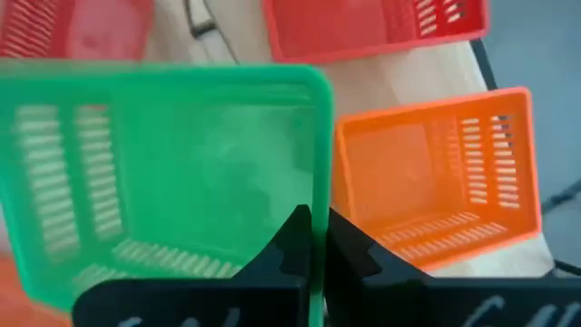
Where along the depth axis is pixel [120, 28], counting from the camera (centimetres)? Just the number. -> 34.4
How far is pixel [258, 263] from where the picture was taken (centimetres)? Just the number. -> 6.3
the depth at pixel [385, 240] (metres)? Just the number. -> 0.309
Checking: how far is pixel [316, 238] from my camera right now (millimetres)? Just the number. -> 85
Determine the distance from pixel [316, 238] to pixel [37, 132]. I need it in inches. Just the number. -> 6.3
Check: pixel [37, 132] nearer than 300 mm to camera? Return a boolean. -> True
